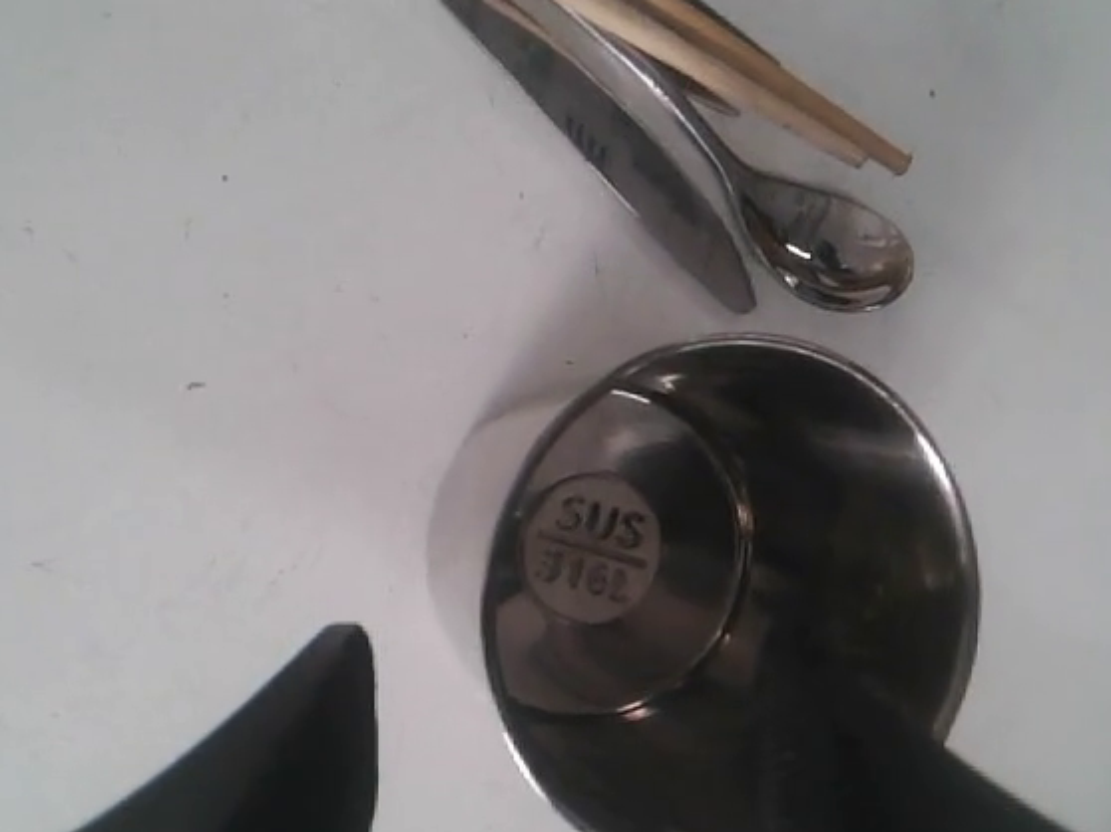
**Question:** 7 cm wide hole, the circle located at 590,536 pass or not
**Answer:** yep

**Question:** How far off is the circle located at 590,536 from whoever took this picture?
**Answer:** 0.224 m

